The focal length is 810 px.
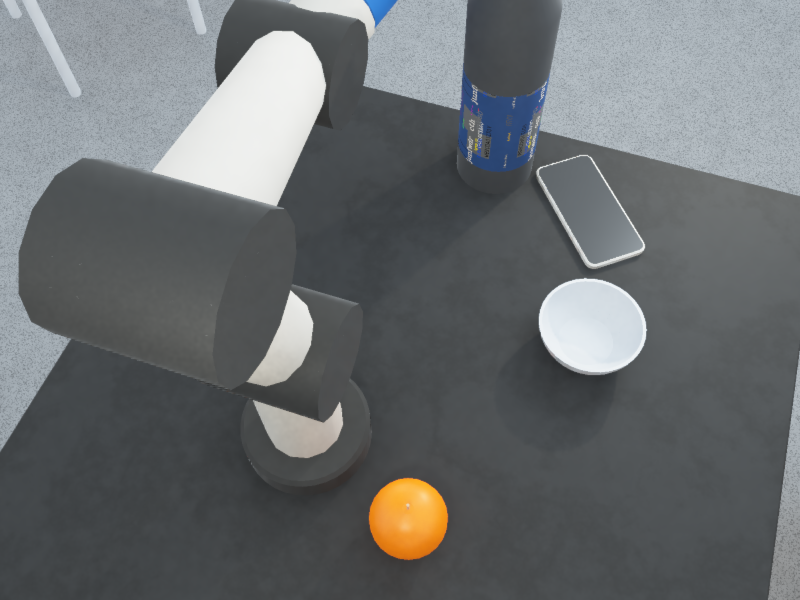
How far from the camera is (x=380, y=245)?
0.90 m

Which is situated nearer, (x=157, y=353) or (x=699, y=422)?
(x=157, y=353)

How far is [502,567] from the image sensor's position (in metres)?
0.72

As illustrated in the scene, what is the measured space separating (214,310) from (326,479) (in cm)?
40.9

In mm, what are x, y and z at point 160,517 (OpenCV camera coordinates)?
(-222, 201, 752)

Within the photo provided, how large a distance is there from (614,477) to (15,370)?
55.55 inches

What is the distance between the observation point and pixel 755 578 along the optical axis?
0.71m

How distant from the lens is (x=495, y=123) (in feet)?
2.73

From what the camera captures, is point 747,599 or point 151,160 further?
point 151,160

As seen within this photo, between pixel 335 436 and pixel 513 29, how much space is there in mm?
401

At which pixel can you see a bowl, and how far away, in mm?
(592, 326), 839 mm

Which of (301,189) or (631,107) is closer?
(301,189)

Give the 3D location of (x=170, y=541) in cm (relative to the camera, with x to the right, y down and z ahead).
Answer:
(-20.9, 22.0, 74.0)

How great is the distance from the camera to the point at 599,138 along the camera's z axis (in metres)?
2.03

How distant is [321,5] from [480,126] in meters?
0.24

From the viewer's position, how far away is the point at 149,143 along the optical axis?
6.712 feet

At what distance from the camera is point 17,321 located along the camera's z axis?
1.79 m

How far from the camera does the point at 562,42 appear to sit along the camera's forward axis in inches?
86.57
